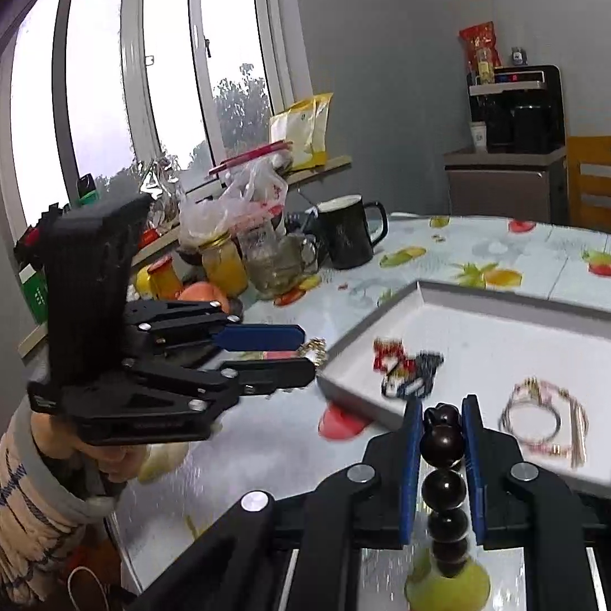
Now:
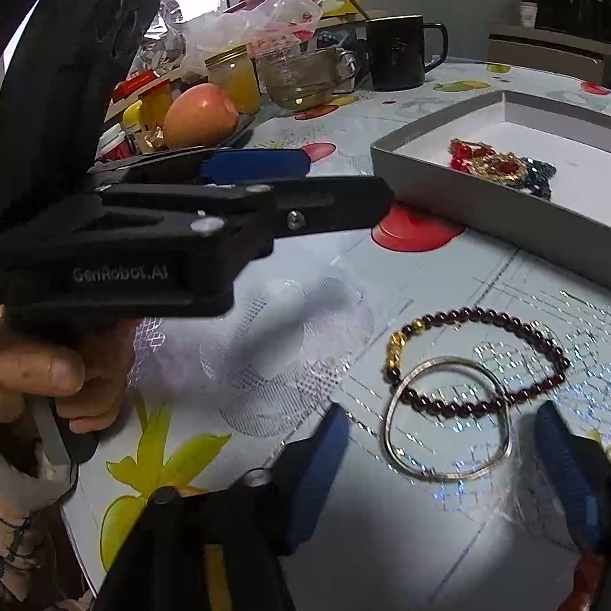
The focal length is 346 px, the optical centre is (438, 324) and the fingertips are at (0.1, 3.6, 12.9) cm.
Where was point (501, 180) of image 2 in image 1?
[401, 379]
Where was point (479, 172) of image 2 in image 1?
[387, 373]
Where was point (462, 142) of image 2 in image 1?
[381, 342]
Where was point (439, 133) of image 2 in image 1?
[365, 337]
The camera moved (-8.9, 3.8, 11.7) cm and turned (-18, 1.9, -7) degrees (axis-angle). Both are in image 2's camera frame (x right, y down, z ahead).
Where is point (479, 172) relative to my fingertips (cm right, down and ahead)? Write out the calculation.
In image 1: (387, 373)
Lens distortion: small
Without the rotation = (387, 373) rotated by (18, -1.9, 7) degrees = (376, 256)
Shift in x = 376 - 479 = -103 px
Pixels from centre = 376 - 438 = -62 px
Depth = (focal length * move right - pixels from centre * move ahead) / shift = (346 * (-8.9) - (-62) * 11.7) / (-103) = (-3079.4 - (-725.4)) / (-103) = -2354 / (-103) = 22.9 cm
Right of the camera: about 2.9 cm
Down from the camera: about -10.8 cm
From the fingertips = (right, down, depth) - fingertips = (2.9, -10.8, 22.9) - (0.1, 3.6, 12.9) = (2.8, -14.4, 10.0) cm
Between the fingers? no
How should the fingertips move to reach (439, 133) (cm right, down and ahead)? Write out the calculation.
In image 1: (365, 337)
Lens distortion: noticeable, but triangulation still works here
Without the rotation = (365, 337) rotated by (18, -1.9, 7) degrees = (355, 215)
Shift in x = 355 - 439 = -84 px
Pixels from centre = 355 - 438 = -83 px
Depth = (focal length * move right - pixels from centre * move ahead) / shift = (346 * (-8.9) - (-83) * 11.7) / (-84) = (-3079.4 - (-971.1)) / (-84) = -2108.3 / (-84) = 25.1 cm
Right of the camera: about 0.1 cm
Down from the camera: about -15.6 cm
From the fingertips = (right, down, depth) - fingertips = (0.1, -15.6, 25.1) - (0.1, 3.6, 12.9) = (0.0, -19.2, 12.2) cm
Between the fingers? no
